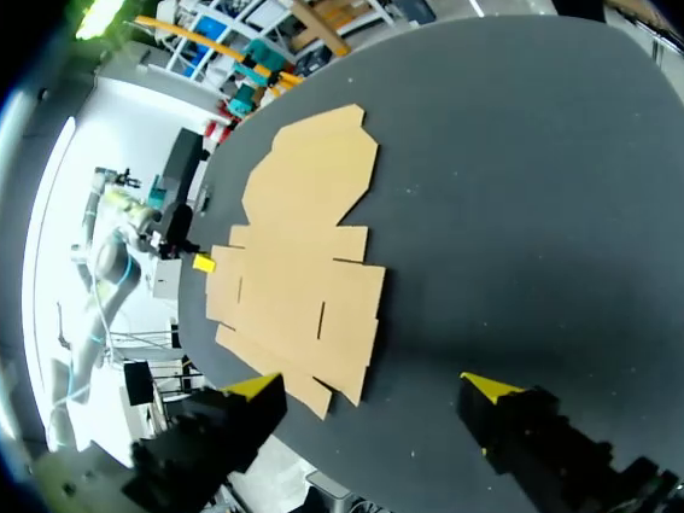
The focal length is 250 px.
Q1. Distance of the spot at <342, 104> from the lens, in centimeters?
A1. It's about 35.1 centimeters away.

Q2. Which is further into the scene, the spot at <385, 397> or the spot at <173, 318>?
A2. Looks like the spot at <173, 318>.

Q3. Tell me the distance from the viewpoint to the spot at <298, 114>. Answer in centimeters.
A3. Roughly 43.2 centimeters.

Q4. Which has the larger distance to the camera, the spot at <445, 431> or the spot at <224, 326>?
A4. My answer is the spot at <224, 326>.

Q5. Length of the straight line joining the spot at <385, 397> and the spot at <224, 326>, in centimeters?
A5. It comes to 35.5 centimeters.

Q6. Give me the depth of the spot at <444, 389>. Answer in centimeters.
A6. It's about 18.0 centimeters away.

